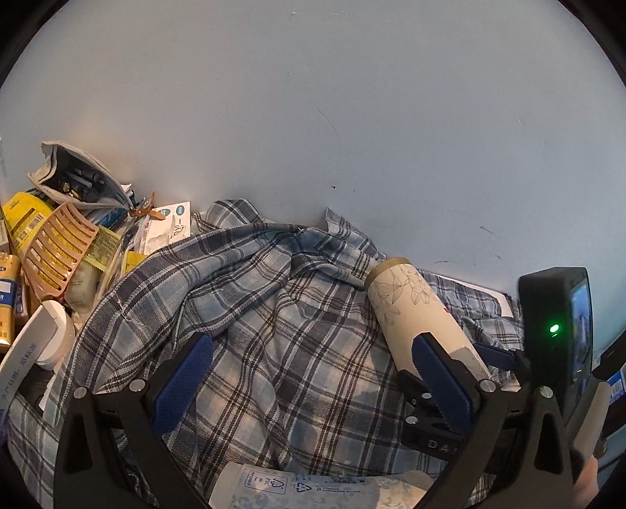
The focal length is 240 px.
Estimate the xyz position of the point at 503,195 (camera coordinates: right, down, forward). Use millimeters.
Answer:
(289, -103, 270)

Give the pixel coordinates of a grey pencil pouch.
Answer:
[74, 176]

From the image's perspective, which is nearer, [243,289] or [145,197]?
[243,289]

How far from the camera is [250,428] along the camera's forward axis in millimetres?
162

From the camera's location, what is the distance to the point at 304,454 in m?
0.155

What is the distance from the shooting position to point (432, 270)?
380mm

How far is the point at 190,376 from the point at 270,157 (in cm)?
26.3

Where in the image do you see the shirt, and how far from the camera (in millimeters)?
(254,313), 233 millimeters

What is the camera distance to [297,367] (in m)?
0.211

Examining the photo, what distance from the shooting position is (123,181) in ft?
0.963

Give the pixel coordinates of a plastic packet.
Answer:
(313, 486)

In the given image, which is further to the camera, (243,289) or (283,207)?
(283,207)

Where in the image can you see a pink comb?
(59, 247)

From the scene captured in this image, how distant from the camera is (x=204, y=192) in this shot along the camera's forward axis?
1.020 ft

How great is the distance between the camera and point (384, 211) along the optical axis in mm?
317

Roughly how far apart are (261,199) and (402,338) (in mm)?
247

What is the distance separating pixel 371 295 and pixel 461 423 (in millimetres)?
218

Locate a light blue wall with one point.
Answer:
(313, 118)

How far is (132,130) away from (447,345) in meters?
0.471

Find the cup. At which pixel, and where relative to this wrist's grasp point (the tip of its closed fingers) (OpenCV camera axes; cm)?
[411,309], offset (9.6, 1.0, 8.7)

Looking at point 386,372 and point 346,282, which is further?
point 346,282

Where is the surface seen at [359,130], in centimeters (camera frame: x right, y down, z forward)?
(5.4, -15.4, 24.7)

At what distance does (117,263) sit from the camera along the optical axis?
0.692 ft
